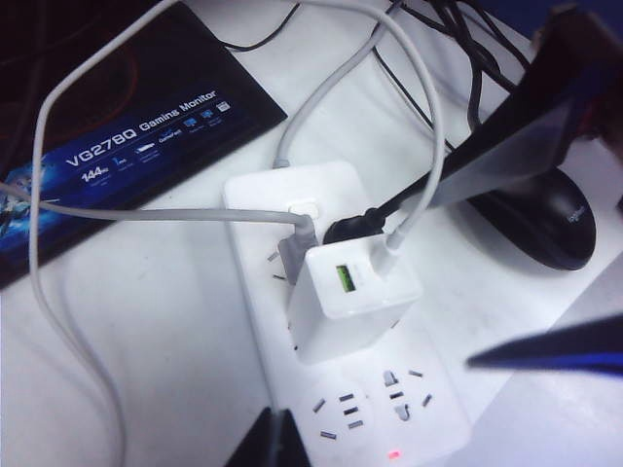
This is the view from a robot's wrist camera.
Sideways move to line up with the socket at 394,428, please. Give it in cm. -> The lateral move that lines the hand up with the socket at 394,428 is 4.4 cm right.
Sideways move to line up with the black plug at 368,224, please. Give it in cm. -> The lateral move that lines the hand up with the black plug at 368,224 is 3.2 cm right.
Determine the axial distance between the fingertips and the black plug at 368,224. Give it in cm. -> In the gripper's forward direction, the gap from the tips to the black plug at 368,224 measures 13.1 cm.
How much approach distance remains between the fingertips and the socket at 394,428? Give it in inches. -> Along the gripper's pointing direction, the socket at 394,428 lies ahead of the fingertips by 3.0 in.
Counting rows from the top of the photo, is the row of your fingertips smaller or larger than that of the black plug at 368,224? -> The row number is larger for the fingertips.
